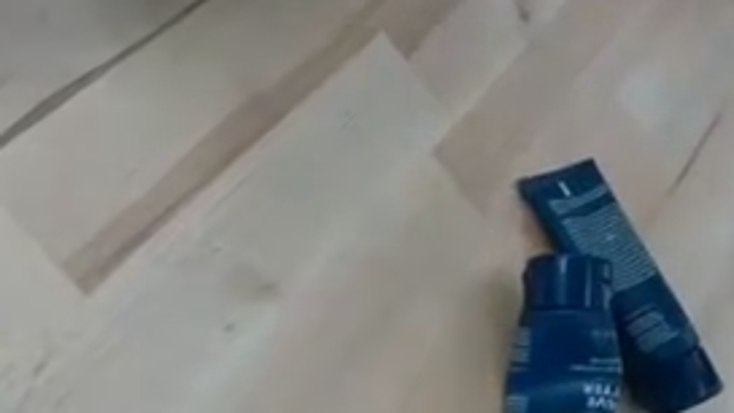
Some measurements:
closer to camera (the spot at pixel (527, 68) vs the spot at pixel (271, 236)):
The spot at pixel (271, 236)
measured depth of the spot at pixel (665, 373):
32.4cm
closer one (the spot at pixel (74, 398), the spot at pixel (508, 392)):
The spot at pixel (74, 398)
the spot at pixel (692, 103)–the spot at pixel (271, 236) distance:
25.6cm
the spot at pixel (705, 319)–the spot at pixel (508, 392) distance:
13.4cm
